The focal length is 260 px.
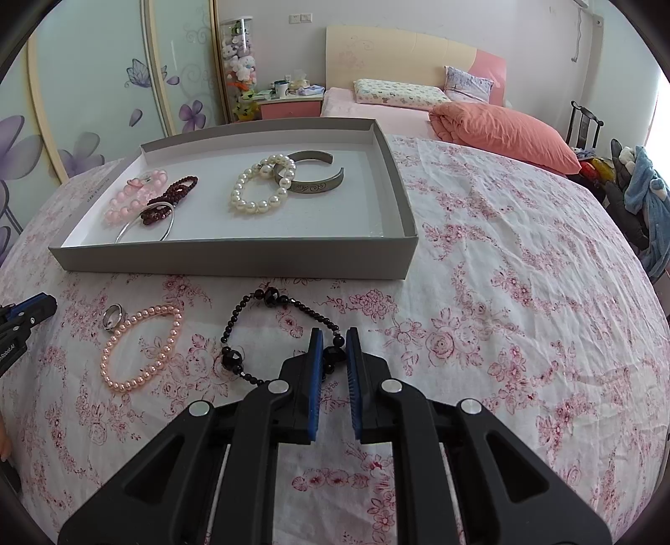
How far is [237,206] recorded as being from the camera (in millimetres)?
192

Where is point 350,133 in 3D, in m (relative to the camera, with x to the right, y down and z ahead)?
(0.018, -0.160, 0.270)

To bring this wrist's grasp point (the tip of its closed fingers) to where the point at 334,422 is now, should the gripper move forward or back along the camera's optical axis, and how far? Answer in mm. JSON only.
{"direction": "back", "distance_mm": 25}

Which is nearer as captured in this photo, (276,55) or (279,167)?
(279,167)

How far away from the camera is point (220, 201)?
0.207 m

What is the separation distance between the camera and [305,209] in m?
0.198

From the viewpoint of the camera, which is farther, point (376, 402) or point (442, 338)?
point (442, 338)

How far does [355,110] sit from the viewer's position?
1.281 metres

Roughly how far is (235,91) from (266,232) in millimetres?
2112

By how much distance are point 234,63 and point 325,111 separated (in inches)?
36.19

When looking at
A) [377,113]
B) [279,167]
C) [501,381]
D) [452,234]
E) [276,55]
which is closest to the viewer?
[501,381]

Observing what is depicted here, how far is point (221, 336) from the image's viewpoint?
13.0cm

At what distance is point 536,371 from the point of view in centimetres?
11.2

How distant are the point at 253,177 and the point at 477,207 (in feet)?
0.703

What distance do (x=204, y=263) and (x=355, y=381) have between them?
0.114 m

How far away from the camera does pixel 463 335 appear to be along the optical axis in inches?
5.15

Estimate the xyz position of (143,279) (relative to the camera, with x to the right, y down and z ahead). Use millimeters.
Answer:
(-142, 5, 153)

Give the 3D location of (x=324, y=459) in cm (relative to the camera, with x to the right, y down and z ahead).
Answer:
(-0.5, 8.3, 9.2)

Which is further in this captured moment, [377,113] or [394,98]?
[394,98]

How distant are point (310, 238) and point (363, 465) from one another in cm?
11.1

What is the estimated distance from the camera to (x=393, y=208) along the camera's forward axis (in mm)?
179

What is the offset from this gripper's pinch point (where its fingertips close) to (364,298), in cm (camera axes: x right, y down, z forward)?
(1.6, -2.1, 1.8)

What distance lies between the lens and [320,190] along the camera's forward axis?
21.1 centimetres

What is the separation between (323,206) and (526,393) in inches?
7.58

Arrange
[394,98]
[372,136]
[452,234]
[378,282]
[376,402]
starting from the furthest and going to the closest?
[394,98], [372,136], [452,234], [378,282], [376,402]

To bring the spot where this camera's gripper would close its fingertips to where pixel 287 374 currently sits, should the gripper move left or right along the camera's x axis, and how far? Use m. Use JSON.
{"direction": "left", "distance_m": 0.017}

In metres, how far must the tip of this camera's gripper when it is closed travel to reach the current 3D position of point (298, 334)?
0.021
